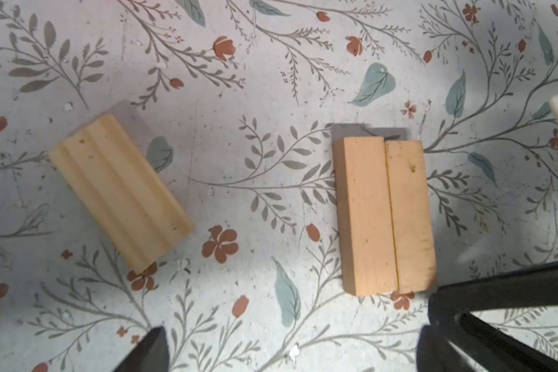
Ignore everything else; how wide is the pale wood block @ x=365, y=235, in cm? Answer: 3 centimetres.
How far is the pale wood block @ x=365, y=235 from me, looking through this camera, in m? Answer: 0.18 metres.
